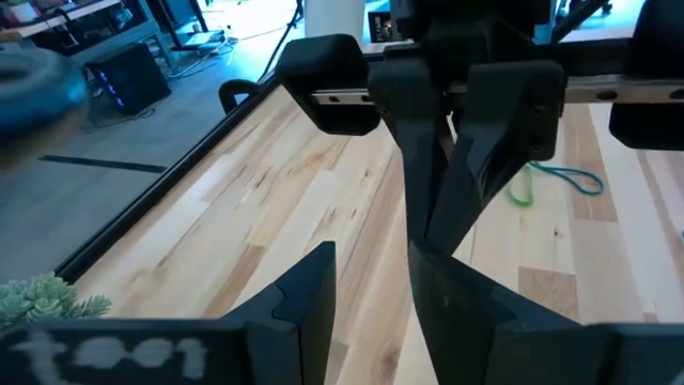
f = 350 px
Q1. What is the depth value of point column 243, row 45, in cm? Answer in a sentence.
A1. Measured from the camera, point column 243, row 45 is 416.2 centimetres away.

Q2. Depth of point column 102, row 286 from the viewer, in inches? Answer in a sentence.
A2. Measured from the camera, point column 102, row 286 is 16.1 inches away.

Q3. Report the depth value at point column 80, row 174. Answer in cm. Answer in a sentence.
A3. In camera coordinates, point column 80, row 174 has a depth of 246.6 centimetres.

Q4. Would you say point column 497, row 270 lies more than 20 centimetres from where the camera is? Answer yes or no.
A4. yes

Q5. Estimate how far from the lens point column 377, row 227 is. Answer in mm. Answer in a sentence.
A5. The camera is separated from point column 377, row 227 by 399 millimetres.

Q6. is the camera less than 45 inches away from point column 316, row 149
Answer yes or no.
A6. yes

